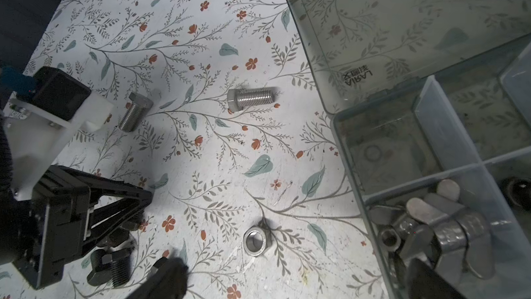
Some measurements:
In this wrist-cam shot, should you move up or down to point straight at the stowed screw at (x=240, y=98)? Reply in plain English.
Direction: up.
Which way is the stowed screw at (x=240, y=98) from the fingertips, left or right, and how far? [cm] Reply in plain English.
Around 5.9 centimetres to the left.
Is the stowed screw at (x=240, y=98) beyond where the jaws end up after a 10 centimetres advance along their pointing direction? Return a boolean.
True
